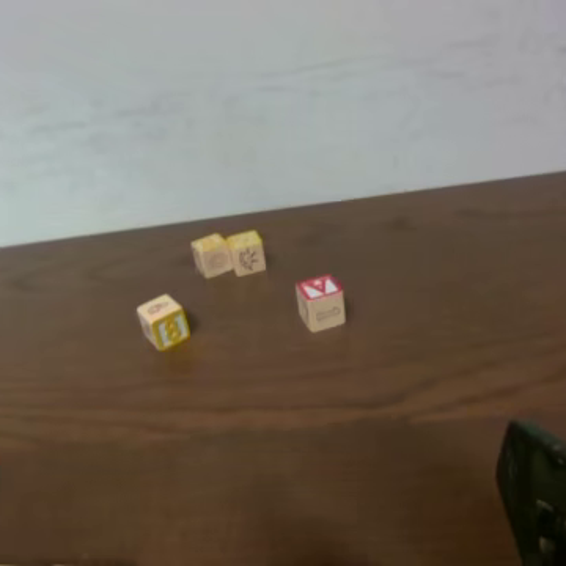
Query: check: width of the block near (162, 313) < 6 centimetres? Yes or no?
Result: Yes.
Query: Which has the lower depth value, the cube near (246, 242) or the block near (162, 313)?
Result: The block.
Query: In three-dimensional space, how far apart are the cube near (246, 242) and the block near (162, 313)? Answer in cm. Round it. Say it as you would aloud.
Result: Eleven centimetres.
